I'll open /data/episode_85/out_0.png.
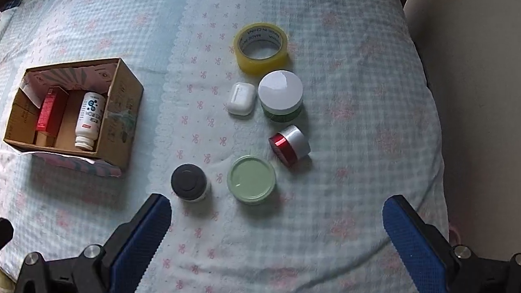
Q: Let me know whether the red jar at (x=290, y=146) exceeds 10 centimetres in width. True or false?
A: False.
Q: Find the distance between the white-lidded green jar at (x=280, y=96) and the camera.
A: It's 37.6 centimetres away.
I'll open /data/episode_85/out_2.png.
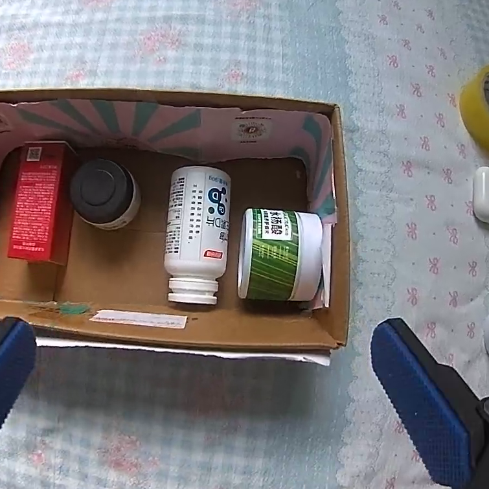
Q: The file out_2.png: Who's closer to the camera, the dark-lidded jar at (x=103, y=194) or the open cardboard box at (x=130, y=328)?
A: The open cardboard box.
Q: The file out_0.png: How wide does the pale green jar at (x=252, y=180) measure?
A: Best guess: 6.7 centimetres.
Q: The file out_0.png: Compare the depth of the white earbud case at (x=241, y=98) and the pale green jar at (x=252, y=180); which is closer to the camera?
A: The pale green jar is nearer the lens.
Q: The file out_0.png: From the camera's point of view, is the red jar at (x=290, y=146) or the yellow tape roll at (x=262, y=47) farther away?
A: The yellow tape roll, by depth.
